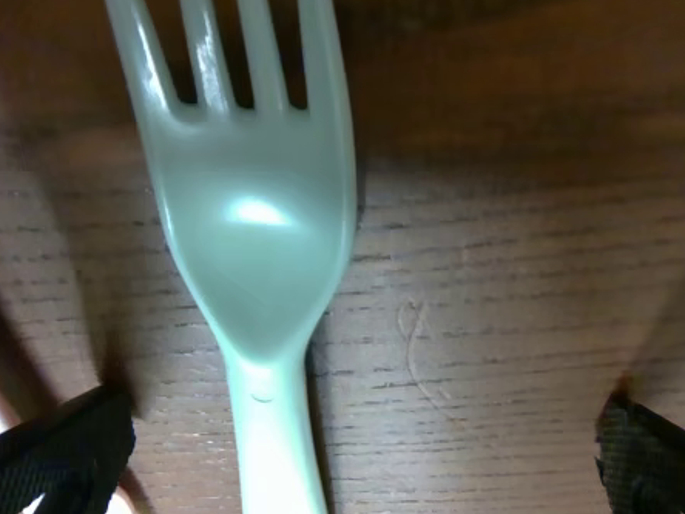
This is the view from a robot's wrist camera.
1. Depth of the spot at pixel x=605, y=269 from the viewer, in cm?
about 7.3 cm
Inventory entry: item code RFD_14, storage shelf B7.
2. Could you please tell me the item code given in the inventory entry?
The item code is RFD_14.
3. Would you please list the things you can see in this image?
A fork, a wood-grain surface, two dark gripper fingertips, and a partly hidden pale object.
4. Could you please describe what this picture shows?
A pale mint-green fork lies on a brown wood-grain surface, with dark gripper fingertips visible at the lower left and right edges.
